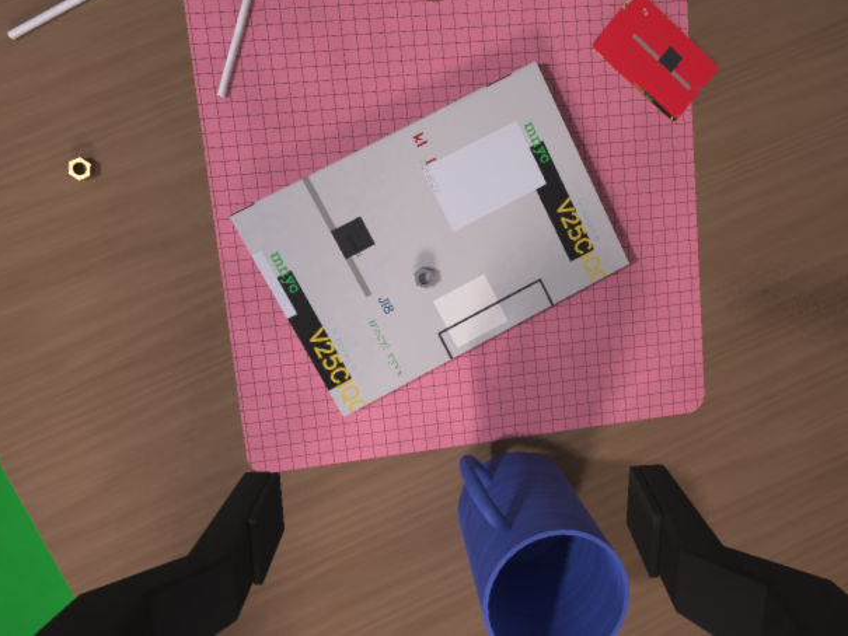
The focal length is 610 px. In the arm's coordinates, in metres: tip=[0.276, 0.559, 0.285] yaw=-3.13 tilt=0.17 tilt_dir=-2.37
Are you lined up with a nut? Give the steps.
Nut: at (428, 283)
Where the gripper would land: (401, 293)
Gap right in the picture ~ 0.018 m
Gap up in the picture ~ 0.007 m
Picture right, in the arm's axes = (cos(yaw), sin(yaw)) = (cos(-3.13), sin(-3.13)) = (-1.000, -0.012)
Picture up, in the arm's axes = (-sin(yaw), cos(yaw)) = (0.012, -1.000)
Move = gap right * picture right + gap up * picture up = 0.018 * (-1.000, -0.012) + 0.007 * (0.012, -1.000) = (-0.018, -0.007) m
Target = tip + move = (0.276, 0.559) + (-0.018, -0.007) = (0.258, 0.552) m
Length of the move = sqrt((-0.018)**2 + (-0.007)**2) = 0.019 m
Lined up (within 0.02 m)? 0.019 < 0.02, so yes
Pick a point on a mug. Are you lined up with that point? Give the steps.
Mug: at (545, 569)
Where the gripper would land: (401, 293)
Gap right in the picture ~ 0.103 m
Gap up in the picture ~ -0.214 m
Picture right, in the arm's axes = (cos(yaw), sin(yaw)) = (cos(-3.13), sin(-3.13)) = (-1.000, -0.012)
Picture up, in the arm's axes = (-sin(yaw), cos(yaw)) = (0.012, -1.000)
Move = gap right * picture right + gap up * picture up = 0.103 * (-1.000, -0.012) + (-0.214) * (0.012, -1.000) = (-0.106, 0.213) m
Target = tip + move = (0.276, 0.559) + (-0.106, 0.213) = (0.170, 0.772) m
Length of the move = sqrt((-0.106)**2 + 0.213**2) = 0.238 m
Lined up (within 0.02 m)? 0.238 >= 0.02, so no
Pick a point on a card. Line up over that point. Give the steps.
Card: at (655, 56)
Where the gripper would land: (401, 293)
Gap right in the picture ~ 0.193 m
Gap up in the picture ~ 0.167 m
Picture right, in the arm's axes = (cos(yaw), sin(yaw)) = (cos(-3.13), sin(-3.13)) = (-1.000, -0.012)
Picture up, in the arm's axes = (-sin(yaw), cos(yaw)) = (0.012, -1.000)
Move = gap right * picture right + gap up * picture up = 0.193 * (-1.000, -0.012) + 0.167 * (0.012, -1.000) = (-0.191, -0.169) m
Target = tip + move = (0.276, 0.559) + (-0.191, -0.169) = (0.085, 0.390) m
Length of the move = sqrt((-0.191)**2 + (-0.169)**2) = 0.255 m
Lined up before moving (within 0.02 m)? 0.255 >= 0.02, so no
